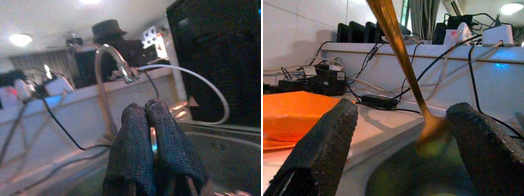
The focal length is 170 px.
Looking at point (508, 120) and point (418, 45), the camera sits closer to point (508, 120).
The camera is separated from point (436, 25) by 0.569 m.
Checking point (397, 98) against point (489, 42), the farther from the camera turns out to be point (397, 98).
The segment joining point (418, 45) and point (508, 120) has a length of 0.339 m.
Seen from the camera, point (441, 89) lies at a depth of 0.511 m.
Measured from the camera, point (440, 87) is 0.511 m away.
